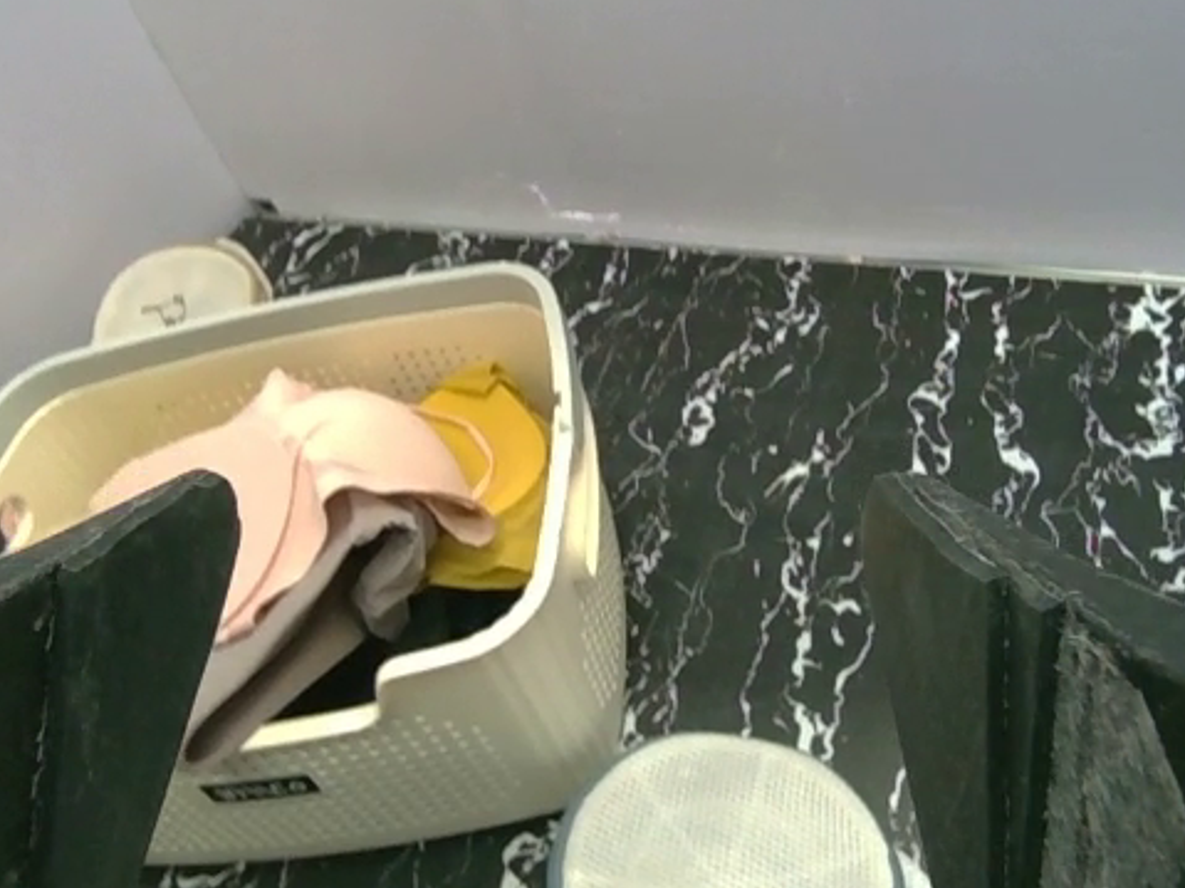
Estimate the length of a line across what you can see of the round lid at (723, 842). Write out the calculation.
Physical span ≈ 15.6 cm
Edge pixels: (560, 842), (886, 842)
Span in pixels = 886 - 560 = 326 px
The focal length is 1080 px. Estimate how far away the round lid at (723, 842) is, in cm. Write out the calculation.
Distance = focal length · physical span / span in pixels = 1080 · 15.6 / 326 = 51.7 cm
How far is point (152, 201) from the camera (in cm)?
104.2
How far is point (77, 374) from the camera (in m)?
0.67
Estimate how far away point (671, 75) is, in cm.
81.8
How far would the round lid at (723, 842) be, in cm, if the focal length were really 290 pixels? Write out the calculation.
Distance = focal length · physical span / span in pixels = 290 · 15.6 / 326 = 13.9 cm
